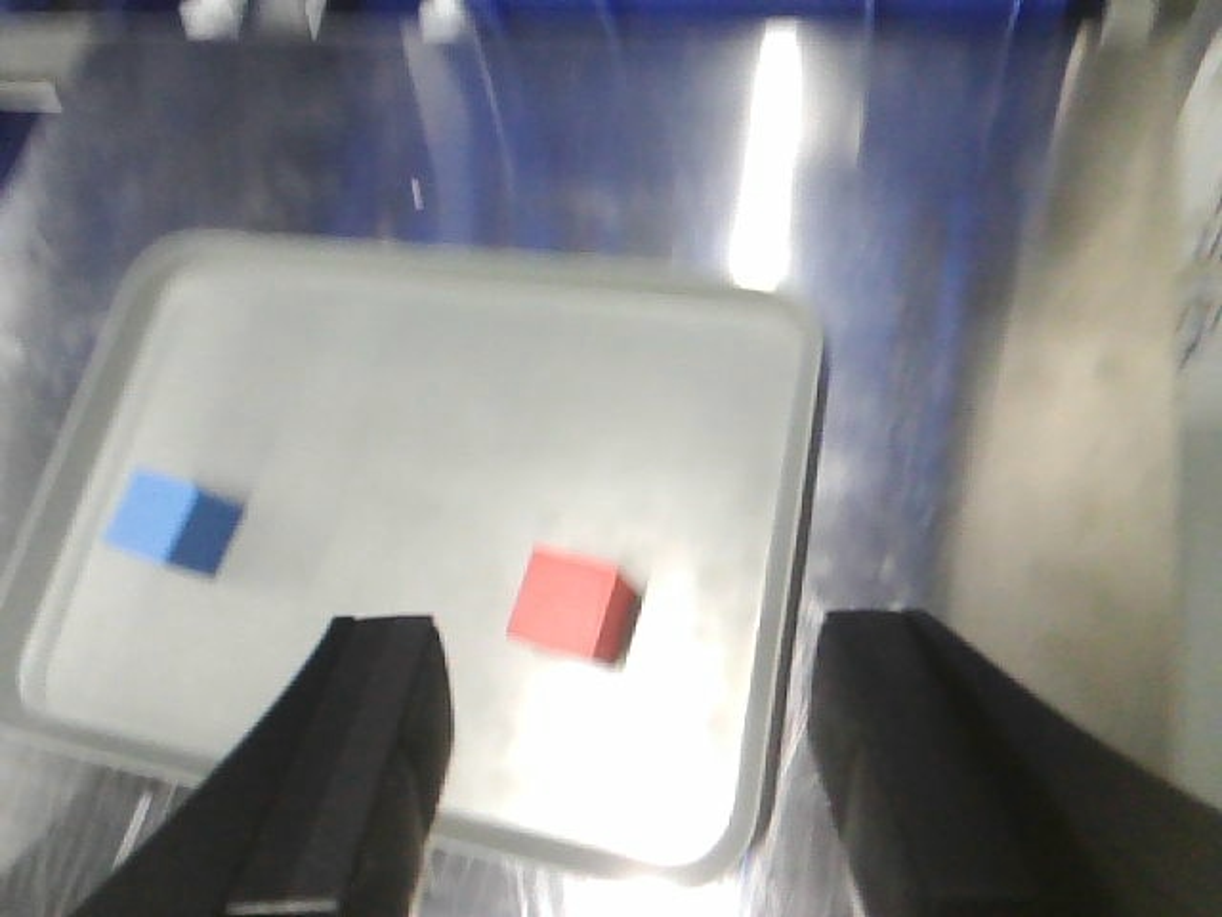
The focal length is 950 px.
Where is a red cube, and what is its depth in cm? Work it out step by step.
Position in the image: (575, 606)
Endpoints: (562, 652), (589, 558)
Size in pixels = sqrt((589 - 562)^2 + (652 - 558)^2) = 98 px
True size: about 3.5 cm
Distance from the camera = focal length * true size / size in pixels = 950 * 3.5 / 98 = 33.9 cm
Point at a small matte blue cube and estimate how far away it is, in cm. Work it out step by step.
Position in the image: (167, 520)
Endpoints: (157, 560), (191, 483)
Size in pixels = sqrt((191 - 157)^2 + (560 - 483)^2) = 84 px
True size: about 3.3 cm
Distance from the camera = focal length * true size / size in pixels = 950 * 3.3 / 84 = 37.3 cm
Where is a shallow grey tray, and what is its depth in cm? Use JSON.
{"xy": [417, 415], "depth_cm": 42.7}
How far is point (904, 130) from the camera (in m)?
0.432
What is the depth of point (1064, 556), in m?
0.350
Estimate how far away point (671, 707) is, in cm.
35.8
